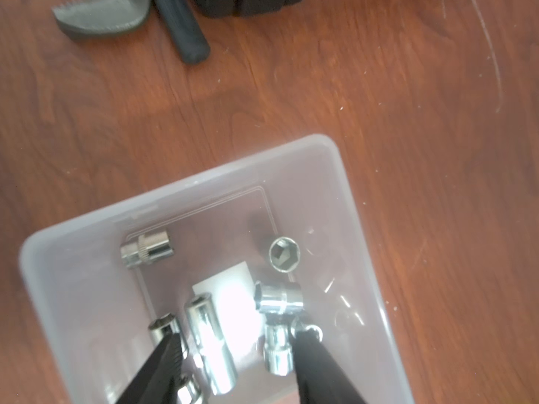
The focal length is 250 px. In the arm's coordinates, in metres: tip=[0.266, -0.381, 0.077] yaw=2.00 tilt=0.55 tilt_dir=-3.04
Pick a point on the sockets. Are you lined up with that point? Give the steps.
Sockets: at (210, 336)
Spot straight below the gripper: (222, 290)
Error right in the image ≈ -0.009 m
Error up in the image ≈ -0.022 m
Image right, in the arm's axes = (cos(yaw), sin(yaw)) = (cos(2.00), sin(2.00)) = (-0.416, 0.909)
Image up, in the arm's axes = (-sin(yaw), cos(yaw)) = (-0.909, -0.416)
Move = error right · image right + error up · image up = -0.009 · (-0.416, 0.909) + (-0.022) · (-0.909, -0.416) = (0.024, 0.001) m
Target = tip + move = (0.266, -0.381) + (0.024, 0.001) = (0.290, -0.380) m
Distance to move = √(0.024² + 0.001²) = 0.024 m
Lined up (within 0.02 m)? 0.024 ≥ 0.02, so no
